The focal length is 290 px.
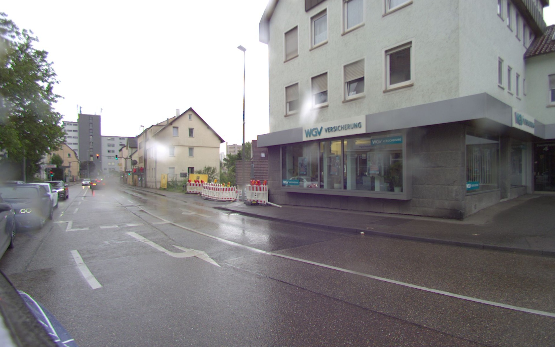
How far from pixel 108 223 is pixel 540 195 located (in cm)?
1825

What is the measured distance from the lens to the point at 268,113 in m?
16.1

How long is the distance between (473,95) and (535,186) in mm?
10290

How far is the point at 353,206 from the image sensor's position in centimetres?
1173

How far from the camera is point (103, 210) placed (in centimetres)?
1521

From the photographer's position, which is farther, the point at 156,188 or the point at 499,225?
the point at 156,188

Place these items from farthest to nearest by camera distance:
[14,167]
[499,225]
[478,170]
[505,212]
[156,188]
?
1. [156,188]
2. [14,167]
3. [478,170]
4. [505,212]
5. [499,225]

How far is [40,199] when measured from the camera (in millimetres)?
9963

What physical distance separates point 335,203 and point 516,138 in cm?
1055

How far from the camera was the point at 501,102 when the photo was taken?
8.52 m

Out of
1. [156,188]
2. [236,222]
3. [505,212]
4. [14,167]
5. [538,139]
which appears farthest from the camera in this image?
[156,188]

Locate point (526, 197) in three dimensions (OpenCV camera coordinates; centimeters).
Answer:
(1120, 107, 1276)

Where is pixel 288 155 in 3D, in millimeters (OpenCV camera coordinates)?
(787, -882, 14999)

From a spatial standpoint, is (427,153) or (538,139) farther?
(538,139)

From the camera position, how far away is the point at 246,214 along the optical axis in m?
13.0

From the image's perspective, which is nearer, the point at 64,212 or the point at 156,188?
the point at 64,212

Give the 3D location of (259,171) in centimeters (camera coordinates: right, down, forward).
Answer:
(-180, -9, 3839)

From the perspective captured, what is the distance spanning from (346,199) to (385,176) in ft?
6.52

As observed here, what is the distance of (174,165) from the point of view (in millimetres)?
41815

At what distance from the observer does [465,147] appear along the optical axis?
345 inches

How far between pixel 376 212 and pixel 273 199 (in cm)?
619

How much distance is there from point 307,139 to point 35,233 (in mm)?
10189

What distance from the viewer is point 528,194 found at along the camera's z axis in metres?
13.9
